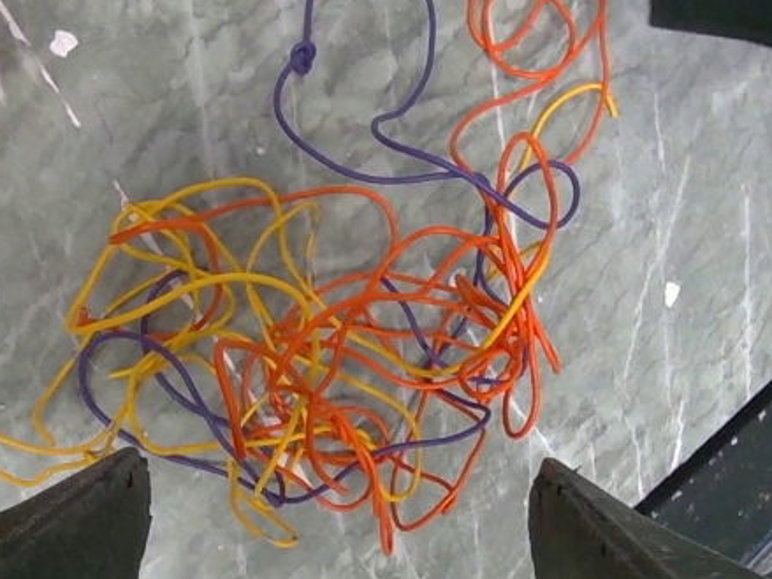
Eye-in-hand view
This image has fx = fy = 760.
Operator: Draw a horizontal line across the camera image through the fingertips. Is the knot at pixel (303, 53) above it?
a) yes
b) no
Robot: a
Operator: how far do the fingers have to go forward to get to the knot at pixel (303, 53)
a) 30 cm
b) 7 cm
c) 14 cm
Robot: c
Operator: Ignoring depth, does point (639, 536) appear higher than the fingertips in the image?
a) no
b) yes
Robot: a
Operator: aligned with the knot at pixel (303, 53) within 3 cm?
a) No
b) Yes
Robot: b
